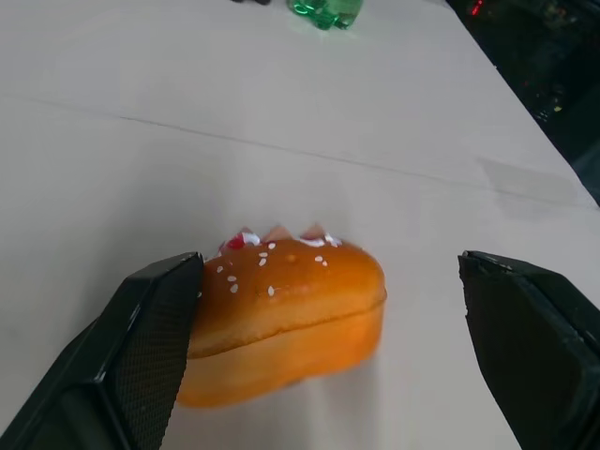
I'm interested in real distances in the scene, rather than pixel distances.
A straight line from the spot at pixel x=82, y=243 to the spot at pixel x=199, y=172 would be 2.7 in long.
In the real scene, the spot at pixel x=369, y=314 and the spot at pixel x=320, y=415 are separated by 1.7 in, point to point.
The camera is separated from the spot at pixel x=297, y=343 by 4.1 in.
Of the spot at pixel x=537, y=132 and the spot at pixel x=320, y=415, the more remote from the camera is the spot at pixel x=537, y=132.
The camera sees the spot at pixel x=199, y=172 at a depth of 7.7 in.
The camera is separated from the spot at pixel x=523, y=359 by 2.8 in.
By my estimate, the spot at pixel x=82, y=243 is 5.8 in from the camera.
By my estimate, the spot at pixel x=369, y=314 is 4.6 in from the camera.
